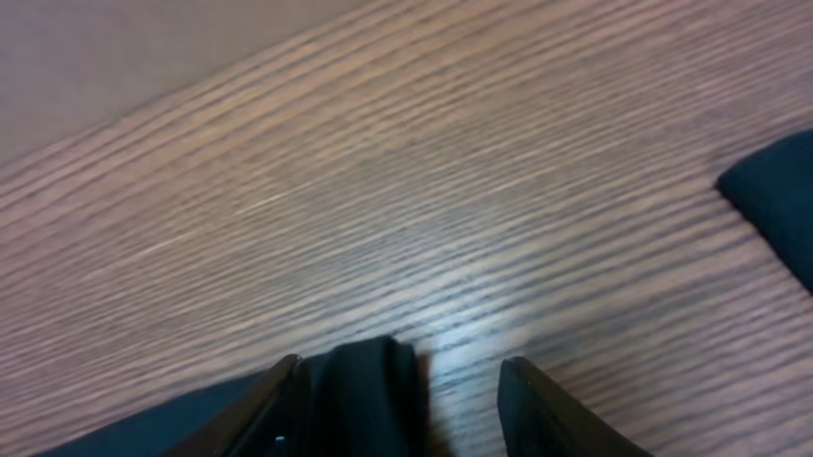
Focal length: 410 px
Looking down the gripper's axis, the fingertips are behind the dark fabric at pixel <766, 184> by 2.0 inches.
In this image, the dark fabric at pixel <766, 184> sits on the gripper's right.
